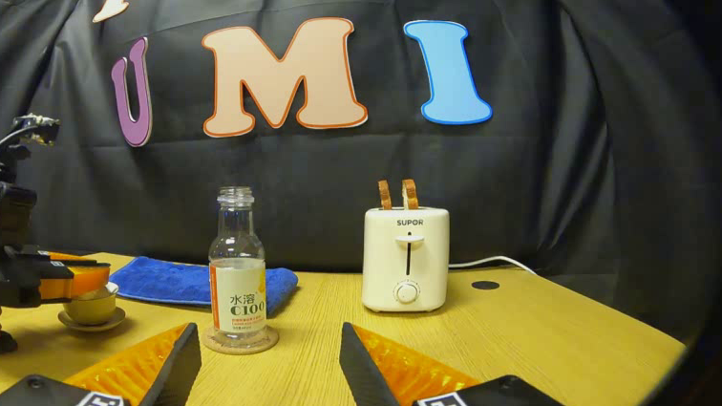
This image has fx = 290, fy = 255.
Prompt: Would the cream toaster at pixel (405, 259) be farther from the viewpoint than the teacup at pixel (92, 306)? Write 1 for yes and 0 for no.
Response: 1

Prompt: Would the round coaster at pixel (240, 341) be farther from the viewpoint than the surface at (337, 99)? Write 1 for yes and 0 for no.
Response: 0

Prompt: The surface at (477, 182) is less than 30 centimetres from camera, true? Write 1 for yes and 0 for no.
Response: 0

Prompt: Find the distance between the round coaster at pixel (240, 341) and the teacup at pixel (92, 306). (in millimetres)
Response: My estimate is 197 millimetres.

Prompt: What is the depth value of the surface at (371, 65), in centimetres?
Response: The depth is 57.6 centimetres.

